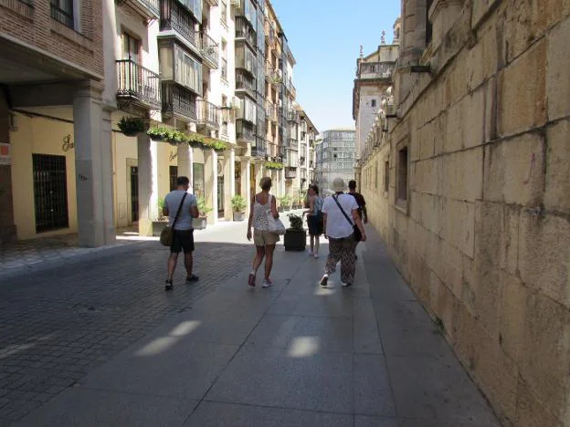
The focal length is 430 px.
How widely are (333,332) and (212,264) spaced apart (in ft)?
16.3

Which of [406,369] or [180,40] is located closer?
[406,369]

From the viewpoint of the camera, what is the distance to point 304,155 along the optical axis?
6500cm

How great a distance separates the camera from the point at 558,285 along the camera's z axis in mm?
2088

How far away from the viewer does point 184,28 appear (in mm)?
17094

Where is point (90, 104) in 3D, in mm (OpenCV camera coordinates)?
(-5052, -2841, 11172)

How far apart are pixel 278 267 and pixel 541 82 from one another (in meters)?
6.75

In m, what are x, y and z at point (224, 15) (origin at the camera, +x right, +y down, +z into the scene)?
(-3.34, -10.88, 23.62)

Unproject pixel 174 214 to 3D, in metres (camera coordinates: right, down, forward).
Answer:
(-1.77, 0.02, 6.90)

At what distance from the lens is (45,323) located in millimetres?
4977

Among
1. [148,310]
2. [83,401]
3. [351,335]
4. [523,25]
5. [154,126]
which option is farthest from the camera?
[154,126]

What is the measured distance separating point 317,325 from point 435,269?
150 centimetres

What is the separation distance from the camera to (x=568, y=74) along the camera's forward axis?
2039 millimetres

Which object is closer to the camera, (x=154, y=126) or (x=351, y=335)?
(x=351, y=335)

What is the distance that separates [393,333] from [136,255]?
24.7 ft

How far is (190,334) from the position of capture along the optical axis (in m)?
4.62

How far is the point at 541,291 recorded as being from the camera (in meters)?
2.27

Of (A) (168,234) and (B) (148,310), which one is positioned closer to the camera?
(B) (148,310)

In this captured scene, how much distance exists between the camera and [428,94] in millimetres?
5527

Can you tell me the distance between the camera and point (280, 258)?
9.84m

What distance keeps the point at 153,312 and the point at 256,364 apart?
7.13 ft

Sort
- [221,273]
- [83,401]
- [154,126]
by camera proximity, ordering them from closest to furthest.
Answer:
1. [83,401]
2. [221,273]
3. [154,126]

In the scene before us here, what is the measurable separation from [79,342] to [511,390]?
389 centimetres
